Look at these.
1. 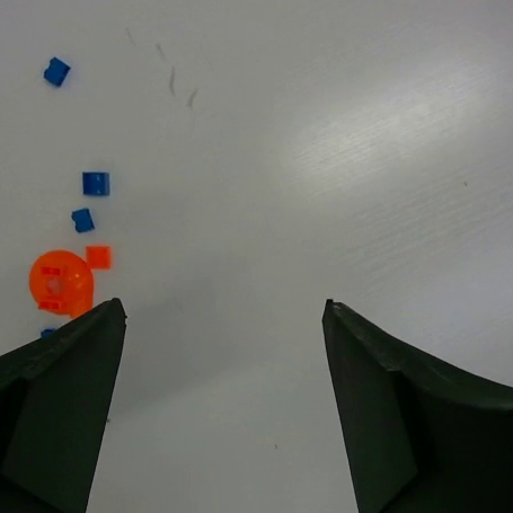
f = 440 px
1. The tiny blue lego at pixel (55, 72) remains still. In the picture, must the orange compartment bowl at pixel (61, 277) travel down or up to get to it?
up
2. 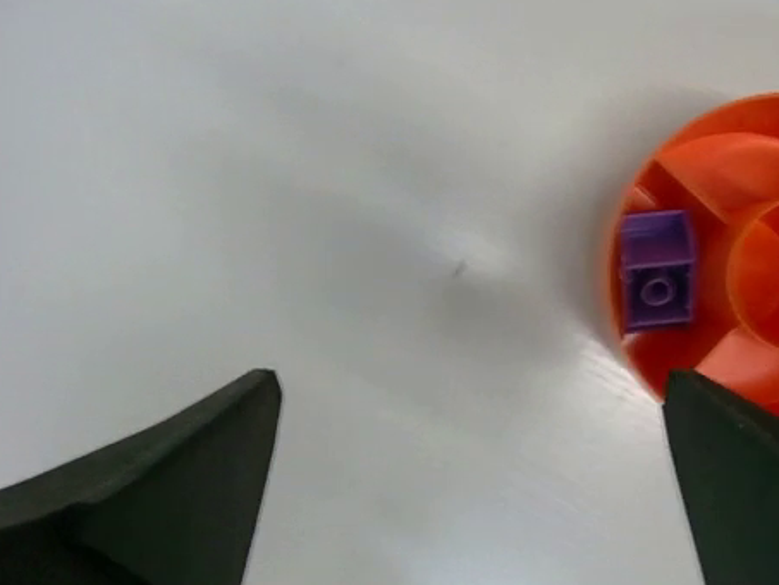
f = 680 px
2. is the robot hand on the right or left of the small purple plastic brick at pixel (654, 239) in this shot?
left
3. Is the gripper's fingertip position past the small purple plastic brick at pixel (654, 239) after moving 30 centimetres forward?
Yes
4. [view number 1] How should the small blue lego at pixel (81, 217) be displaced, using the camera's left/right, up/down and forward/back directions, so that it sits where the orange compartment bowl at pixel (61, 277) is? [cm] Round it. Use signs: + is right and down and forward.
-2, 4, 1
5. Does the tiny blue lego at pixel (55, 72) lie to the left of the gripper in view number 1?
Yes
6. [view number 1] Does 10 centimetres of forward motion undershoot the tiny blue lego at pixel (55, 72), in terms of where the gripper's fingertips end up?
Yes
